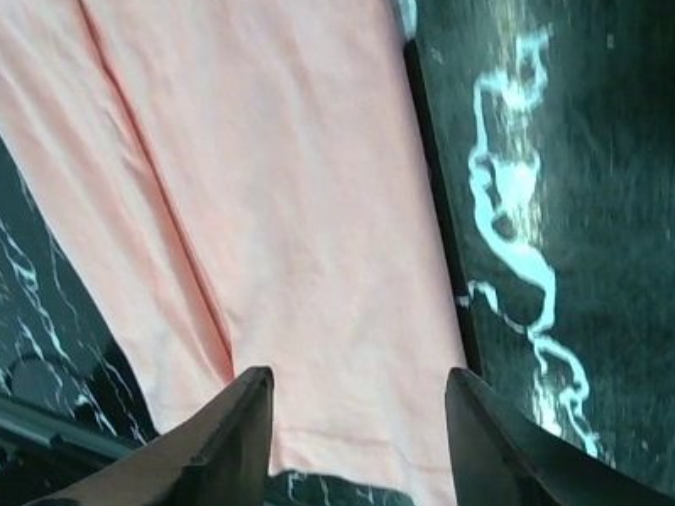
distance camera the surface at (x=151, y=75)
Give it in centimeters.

Roughly 26 cm.

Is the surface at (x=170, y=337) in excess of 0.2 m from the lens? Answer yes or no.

Yes.

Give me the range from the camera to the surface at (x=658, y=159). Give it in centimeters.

Roughly 17 cm.

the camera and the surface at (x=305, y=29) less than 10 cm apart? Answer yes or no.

No.

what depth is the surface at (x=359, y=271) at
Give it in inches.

Roughly 10 in.

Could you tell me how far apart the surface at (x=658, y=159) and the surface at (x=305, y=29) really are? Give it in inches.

Roughly 4 in.

